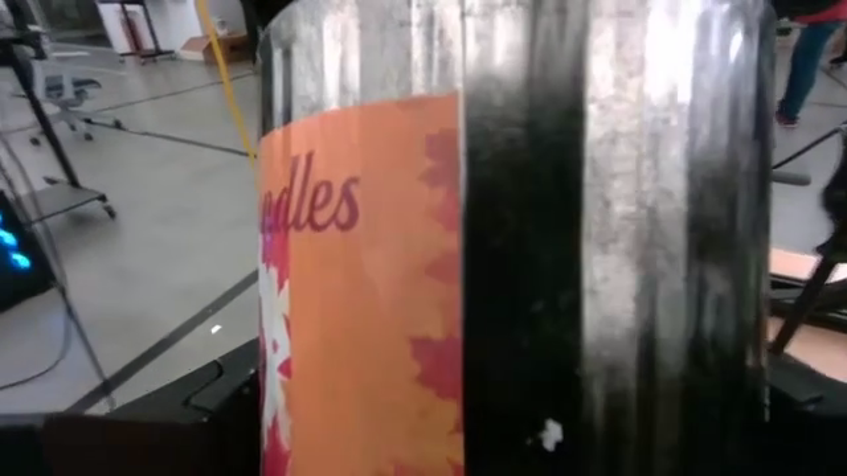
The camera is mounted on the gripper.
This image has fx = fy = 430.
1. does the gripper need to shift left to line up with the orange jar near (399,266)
Yes.
